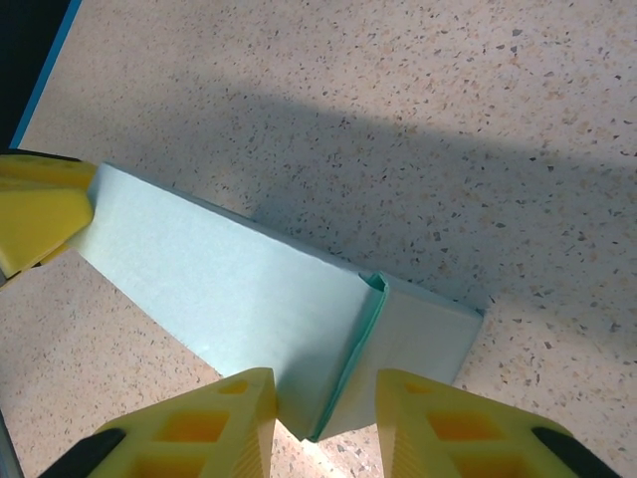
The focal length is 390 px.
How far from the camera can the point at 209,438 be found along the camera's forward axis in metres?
0.073

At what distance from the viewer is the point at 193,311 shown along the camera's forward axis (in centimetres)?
11.2

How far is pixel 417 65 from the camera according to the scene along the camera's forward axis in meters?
0.213

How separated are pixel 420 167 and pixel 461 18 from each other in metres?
0.084

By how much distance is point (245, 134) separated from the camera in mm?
281

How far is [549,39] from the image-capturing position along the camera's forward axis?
0.177 metres

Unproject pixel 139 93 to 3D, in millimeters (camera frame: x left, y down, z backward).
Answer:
(179, -149, -385)

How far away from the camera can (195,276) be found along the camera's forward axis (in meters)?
0.115

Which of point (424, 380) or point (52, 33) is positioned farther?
point (52, 33)

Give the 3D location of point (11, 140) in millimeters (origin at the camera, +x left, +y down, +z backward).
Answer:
(486, -161, -607)

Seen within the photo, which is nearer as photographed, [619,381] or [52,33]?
[619,381]

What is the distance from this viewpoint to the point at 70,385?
0.337 metres

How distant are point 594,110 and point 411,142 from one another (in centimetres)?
8.0

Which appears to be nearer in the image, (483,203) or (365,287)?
(365,287)

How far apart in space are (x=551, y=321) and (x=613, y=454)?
0.157 feet

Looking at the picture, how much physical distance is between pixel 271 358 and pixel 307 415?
1.6 centimetres

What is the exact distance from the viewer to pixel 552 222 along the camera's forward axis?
161mm
